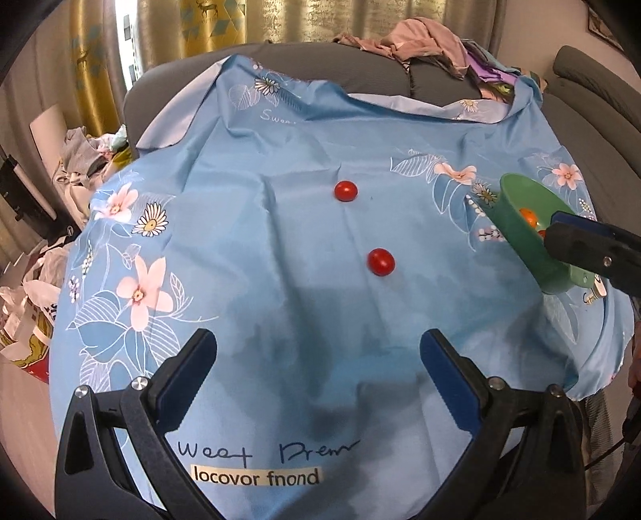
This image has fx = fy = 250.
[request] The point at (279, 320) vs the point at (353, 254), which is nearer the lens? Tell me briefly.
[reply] the point at (279, 320)
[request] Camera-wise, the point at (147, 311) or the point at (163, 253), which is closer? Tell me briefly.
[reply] The closer one is the point at (147, 311).
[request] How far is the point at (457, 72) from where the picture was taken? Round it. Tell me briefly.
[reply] Somewhere near 47 centimetres.
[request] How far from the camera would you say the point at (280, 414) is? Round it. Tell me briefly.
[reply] Maybe 16 centimetres.
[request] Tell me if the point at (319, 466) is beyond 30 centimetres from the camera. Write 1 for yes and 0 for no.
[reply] 0
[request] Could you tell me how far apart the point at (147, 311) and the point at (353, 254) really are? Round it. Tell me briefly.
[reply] Estimated: 23 centimetres.
